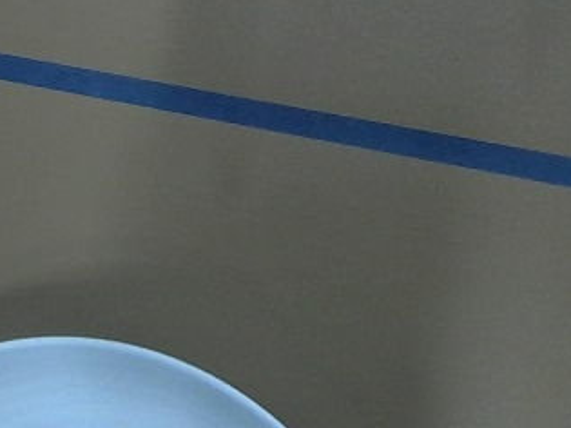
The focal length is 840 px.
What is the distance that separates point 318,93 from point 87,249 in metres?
0.104

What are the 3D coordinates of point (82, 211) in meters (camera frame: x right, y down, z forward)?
(-0.076, -0.001, 0.312)

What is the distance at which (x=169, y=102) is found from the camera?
0.304 m

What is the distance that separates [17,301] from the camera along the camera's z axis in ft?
1.045

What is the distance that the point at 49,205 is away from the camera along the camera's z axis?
1.028 ft

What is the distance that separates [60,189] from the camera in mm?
312

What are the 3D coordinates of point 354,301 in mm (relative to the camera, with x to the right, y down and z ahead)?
(24, 31, 302)

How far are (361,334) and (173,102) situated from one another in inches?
4.23

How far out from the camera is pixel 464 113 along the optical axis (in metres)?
0.292

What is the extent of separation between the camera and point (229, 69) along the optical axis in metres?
0.301

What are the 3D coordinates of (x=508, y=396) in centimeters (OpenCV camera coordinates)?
(7.6, 6.2, 29.9)

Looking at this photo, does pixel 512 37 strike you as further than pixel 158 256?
No

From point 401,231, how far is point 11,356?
0.469 feet

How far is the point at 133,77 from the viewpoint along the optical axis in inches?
12.01

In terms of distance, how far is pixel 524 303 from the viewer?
295 mm

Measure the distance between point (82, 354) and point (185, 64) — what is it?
109 millimetres

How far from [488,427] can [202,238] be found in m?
0.119

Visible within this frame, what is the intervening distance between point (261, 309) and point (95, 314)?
0.063 metres

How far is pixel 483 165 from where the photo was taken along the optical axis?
0.960ft
